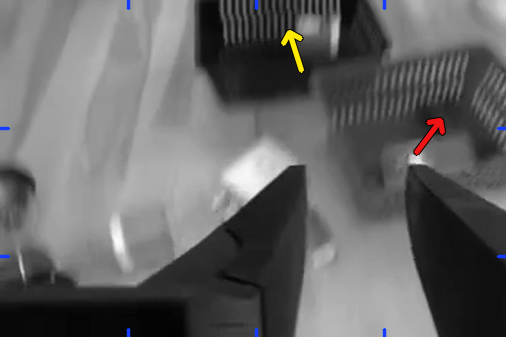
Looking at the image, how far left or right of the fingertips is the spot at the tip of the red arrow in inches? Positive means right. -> +3.2
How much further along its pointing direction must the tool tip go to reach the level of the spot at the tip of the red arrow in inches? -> 9.8
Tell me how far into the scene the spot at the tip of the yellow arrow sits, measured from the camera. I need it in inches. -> 18.0
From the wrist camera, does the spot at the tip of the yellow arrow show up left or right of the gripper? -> left
